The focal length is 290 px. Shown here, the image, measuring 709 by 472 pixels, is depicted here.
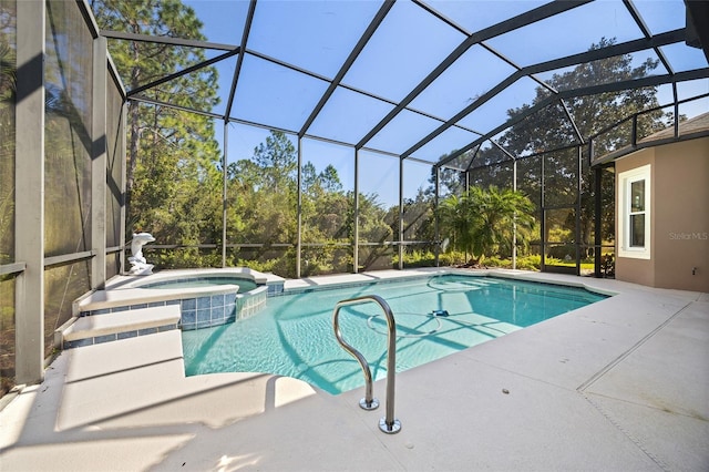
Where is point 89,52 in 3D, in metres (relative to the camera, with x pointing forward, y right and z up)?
(3.93, -3.58, 2.48)

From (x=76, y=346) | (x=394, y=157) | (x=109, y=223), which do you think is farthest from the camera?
(x=394, y=157)

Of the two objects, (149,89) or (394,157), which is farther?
(394,157)

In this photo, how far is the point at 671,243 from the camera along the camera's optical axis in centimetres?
602

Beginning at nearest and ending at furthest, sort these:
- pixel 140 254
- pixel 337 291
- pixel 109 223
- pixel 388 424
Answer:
pixel 388 424
pixel 109 223
pixel 140 254
pixel 337 291

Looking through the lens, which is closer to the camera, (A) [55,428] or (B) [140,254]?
(A) [55,428]

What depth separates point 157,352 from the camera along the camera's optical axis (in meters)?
2.69

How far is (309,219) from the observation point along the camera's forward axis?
8297 mm

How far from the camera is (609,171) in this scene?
7.91m

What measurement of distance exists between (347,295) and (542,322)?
13.2ft

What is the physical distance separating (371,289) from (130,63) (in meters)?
7.09

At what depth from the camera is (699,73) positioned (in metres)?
5.39

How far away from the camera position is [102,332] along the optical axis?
116 inches

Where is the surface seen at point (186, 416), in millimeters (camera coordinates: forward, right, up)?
(1744, -1005, -1078)

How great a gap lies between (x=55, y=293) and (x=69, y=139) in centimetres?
166

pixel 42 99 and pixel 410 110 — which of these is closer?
pixel 42 99

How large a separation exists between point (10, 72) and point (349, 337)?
163 inches

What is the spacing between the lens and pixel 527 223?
367 inches

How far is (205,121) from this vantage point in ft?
23.5

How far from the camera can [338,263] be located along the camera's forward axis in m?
8.79

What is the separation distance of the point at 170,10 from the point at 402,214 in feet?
24.7

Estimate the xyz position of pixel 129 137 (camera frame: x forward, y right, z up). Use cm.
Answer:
(649, -502, 218)

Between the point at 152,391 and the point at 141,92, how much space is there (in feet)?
21.3
